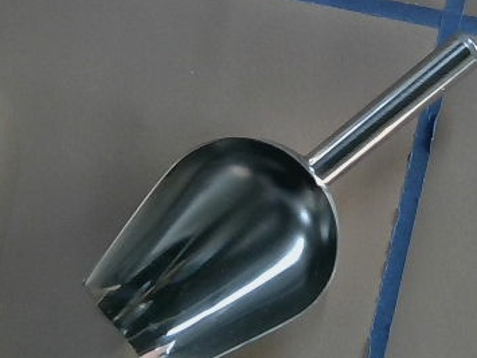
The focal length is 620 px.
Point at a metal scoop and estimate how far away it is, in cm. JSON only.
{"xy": [225, 253], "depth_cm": 31.7}
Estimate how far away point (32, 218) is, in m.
0.357
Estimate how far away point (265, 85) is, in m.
0.347
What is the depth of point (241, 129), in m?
0.349
